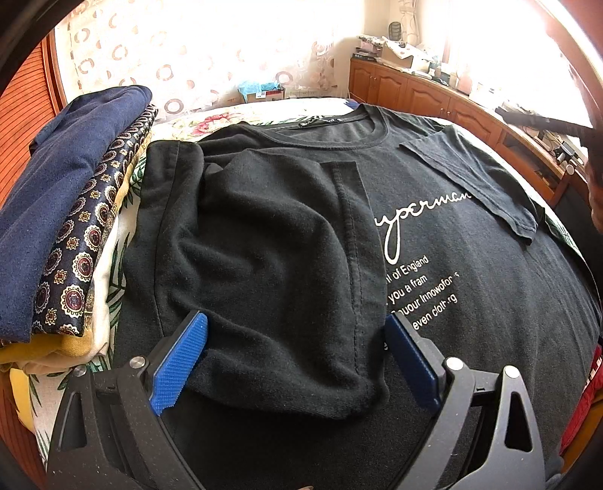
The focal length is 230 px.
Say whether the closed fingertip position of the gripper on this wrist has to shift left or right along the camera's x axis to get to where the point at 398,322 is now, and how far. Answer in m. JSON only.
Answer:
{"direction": "right", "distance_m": 0.047}

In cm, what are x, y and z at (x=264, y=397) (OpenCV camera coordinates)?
(-1.3, 6.1, 8.4)

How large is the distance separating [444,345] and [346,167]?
0.15 metres

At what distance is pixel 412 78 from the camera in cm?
109.5

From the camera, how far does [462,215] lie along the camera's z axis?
15.8 cm

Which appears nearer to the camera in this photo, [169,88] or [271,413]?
[271,413]

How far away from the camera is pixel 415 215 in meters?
0.16

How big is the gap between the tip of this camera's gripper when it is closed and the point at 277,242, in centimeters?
4.2

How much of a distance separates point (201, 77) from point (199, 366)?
1.97m

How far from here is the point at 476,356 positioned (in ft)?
0.30

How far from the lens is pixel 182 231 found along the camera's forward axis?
0.14 m

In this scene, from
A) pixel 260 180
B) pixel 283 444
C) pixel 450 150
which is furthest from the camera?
pixel 450 150

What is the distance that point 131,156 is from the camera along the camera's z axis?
149 millimetres

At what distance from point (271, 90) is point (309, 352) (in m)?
1.89

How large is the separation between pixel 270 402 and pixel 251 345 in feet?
0.10

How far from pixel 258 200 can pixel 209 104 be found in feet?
6.26

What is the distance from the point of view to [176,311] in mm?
110

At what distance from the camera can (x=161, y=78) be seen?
1.15m

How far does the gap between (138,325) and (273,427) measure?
90 millimetres

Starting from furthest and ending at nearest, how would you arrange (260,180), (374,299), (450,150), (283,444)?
(450,150)
(260,180)
(374,299)
(283,444)

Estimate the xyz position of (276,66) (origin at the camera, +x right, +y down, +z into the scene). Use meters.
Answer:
(-0.155, -1.509, 1.428)

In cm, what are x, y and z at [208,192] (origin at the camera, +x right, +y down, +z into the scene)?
(-6.3, -4.4, 15.4)

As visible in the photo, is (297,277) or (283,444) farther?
(297,277)

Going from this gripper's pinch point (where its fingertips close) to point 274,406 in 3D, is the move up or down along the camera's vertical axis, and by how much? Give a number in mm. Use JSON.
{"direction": "down", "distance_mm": 29}

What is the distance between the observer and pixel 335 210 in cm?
14.9

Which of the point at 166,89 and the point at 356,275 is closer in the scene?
the point at 356,275

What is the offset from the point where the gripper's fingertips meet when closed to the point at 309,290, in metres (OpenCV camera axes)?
(0.007, -0.016, -0.014)
